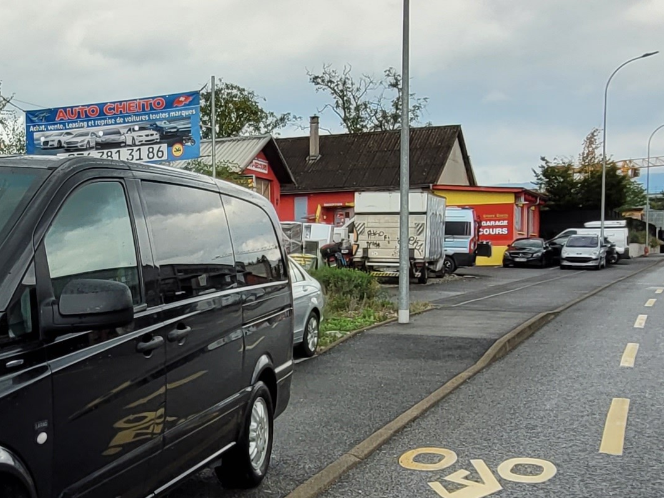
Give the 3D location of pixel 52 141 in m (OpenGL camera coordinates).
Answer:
(-7.39, 2.82, -27.45)

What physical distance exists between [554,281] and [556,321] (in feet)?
51.0

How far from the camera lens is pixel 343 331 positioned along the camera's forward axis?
1483 cm

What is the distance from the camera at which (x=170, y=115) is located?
27.1m

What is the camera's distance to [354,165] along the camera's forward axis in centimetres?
5224

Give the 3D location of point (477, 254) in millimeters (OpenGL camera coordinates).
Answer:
(5236, -288, -43531)

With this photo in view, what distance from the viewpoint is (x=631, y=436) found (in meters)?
8.01

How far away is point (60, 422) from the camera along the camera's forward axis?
3.77m

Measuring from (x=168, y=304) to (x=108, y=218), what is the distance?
56cm

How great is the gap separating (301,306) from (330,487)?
5.90 meters

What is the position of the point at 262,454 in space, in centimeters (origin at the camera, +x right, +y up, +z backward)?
(-44, -121, -631)

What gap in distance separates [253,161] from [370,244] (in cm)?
883

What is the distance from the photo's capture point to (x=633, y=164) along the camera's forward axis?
83052 mm

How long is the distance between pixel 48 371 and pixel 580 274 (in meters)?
36.5

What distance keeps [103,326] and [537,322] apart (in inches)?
519

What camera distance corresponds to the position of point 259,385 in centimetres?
621

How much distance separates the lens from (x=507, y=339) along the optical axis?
14.1 m

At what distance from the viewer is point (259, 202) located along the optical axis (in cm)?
708
